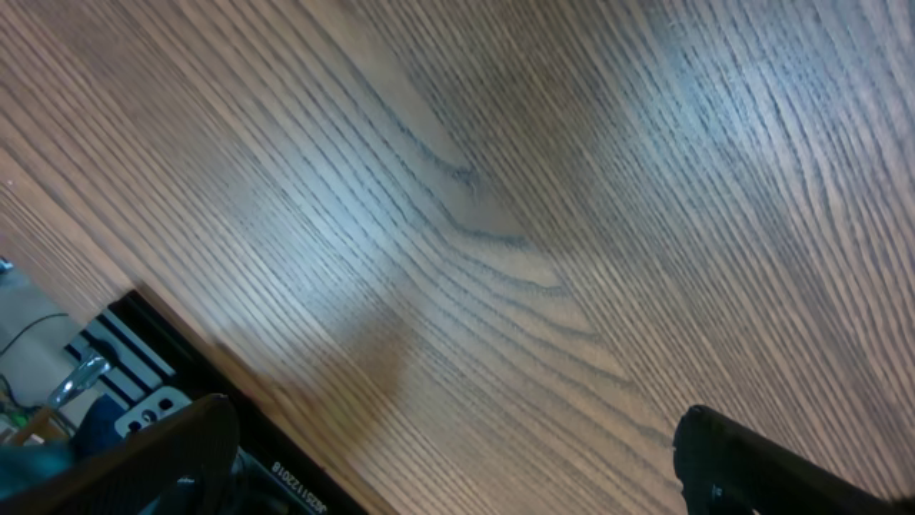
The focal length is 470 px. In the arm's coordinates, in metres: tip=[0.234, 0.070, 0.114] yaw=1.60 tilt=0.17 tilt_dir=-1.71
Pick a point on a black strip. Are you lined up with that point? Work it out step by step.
Black strip: at (215, 375)
Spot straight below the gripper: (505, 220)
Gap right in the image ≈ -0.174 m
Gap up in the image ≈ -0.115 m
Image right, in the arm's axes = (cos(yaw), sin(yaw)) = (cos(1.60), sin(1.60)) = (-0.029, 1.000)
Image up, in the arm's axes = (-sin(yaw), cos(yaw)) = (-1.000, -0.029)
Move = gap right · image right + gap up · image up = -0.174 · (-0.029, 1.000) + (-0.115) · (-1.000, -0.029) = (0.120, -0.171) m
Target = tip + move = (0.234, 0.070) + (0.120, -0.171) = (0.354, -0.101) m
Length of the move = √(0.120² + (-0.171)²) = 0.209 m
Lined up (within 0.02 m)? 0.209 ≥ 0.02, so no
